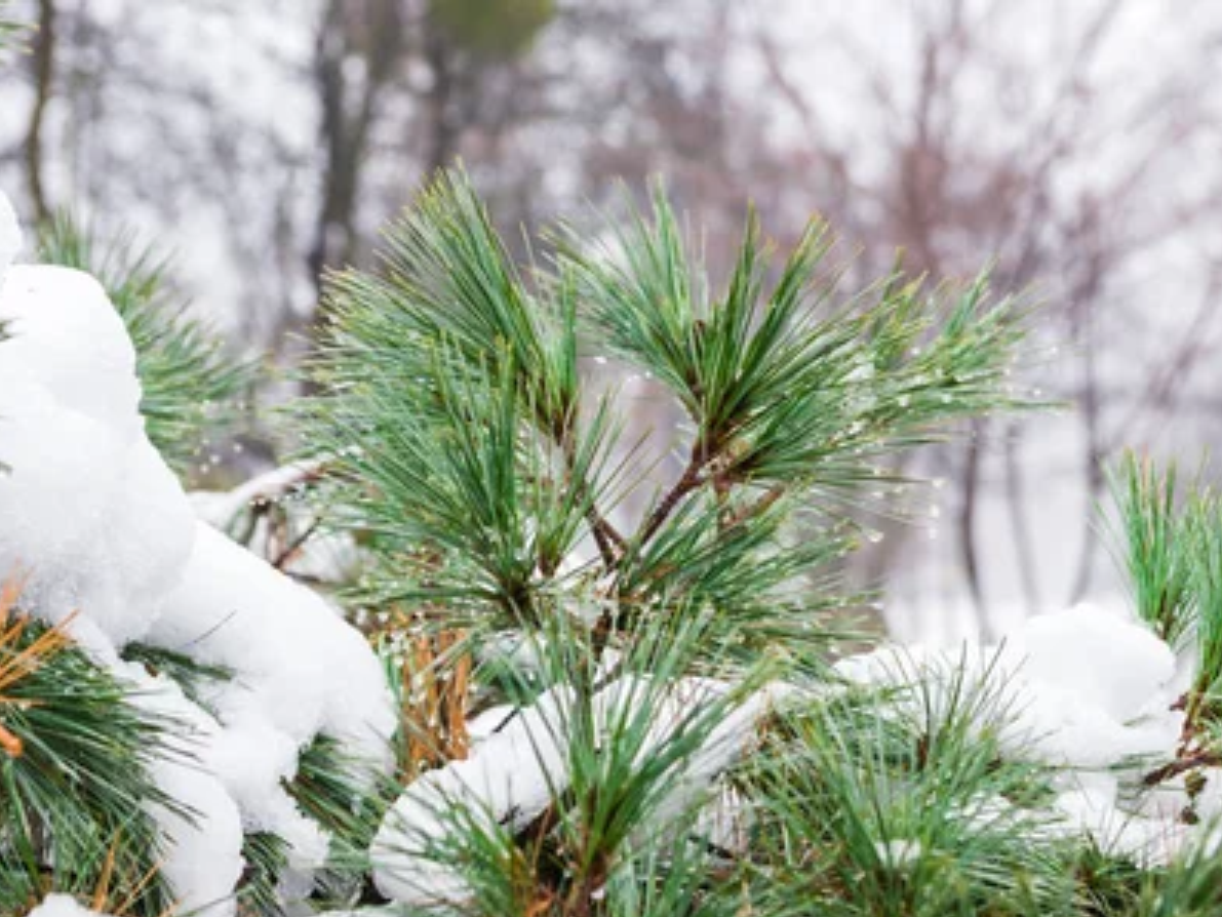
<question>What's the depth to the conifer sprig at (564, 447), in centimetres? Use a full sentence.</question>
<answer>Relative to the camera, the conifer sprig at (564, 447) sits at a depth of 92.9cm.</answer>
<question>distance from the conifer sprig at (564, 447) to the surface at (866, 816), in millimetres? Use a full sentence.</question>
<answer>Measured in 3D, the distance from the conifer sprig at (564, 447) to the surface at (866, 816) is 235mm.</answer>
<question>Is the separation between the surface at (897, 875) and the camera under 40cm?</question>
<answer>No</answer>
